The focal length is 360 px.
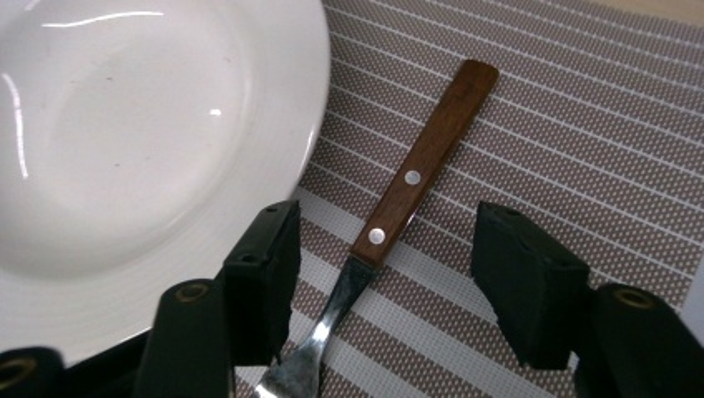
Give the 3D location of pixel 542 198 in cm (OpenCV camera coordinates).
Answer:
(7.7, 0.0, 14.5)

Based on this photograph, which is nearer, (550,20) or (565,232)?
(565,232)

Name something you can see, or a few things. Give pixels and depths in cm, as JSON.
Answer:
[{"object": "brown wooden handle", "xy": [415, 176], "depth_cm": 14.4}]

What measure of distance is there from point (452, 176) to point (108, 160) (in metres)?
0.162

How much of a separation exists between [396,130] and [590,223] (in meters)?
0.086

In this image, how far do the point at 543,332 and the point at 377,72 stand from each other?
134mm

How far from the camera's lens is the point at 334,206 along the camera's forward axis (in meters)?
0.157

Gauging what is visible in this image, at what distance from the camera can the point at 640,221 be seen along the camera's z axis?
13.8 cm

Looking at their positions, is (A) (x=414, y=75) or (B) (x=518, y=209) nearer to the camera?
(B) (x=518, y=209)

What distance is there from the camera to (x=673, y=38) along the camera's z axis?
0.155 meters

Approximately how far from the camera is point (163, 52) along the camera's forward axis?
0.605ft

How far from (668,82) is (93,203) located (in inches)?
10.20

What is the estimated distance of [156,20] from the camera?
18.7cm

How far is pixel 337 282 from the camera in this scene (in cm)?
14.6

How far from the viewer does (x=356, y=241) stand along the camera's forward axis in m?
0.141

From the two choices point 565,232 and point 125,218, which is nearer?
point 565,232

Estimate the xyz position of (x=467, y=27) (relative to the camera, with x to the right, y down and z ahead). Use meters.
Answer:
(0.055, -0.081, 0.170)

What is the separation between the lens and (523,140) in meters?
0.152
